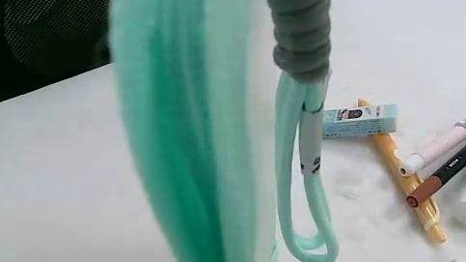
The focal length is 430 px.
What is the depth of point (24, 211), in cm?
32.2
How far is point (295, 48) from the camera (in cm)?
10.4
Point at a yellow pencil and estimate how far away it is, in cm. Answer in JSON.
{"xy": [411, 183], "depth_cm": 28.6}
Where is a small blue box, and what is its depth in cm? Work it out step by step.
Location: (358, 121)
Edges: (357, 106), (361, 136)
Size in the image = sqrt((361 - 357)^2 + (136 - 106)^2) = 30 px
Actual size ≈ 2.2 cm
Distance = focal length * actual size / size in the image = 430 * 2.2 / 30 = 31.5 cm
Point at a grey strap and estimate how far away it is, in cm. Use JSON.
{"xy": [300, 9], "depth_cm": 9.8}
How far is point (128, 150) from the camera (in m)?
0.356
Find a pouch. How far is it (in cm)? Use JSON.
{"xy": [180, 96], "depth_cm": 9.4}
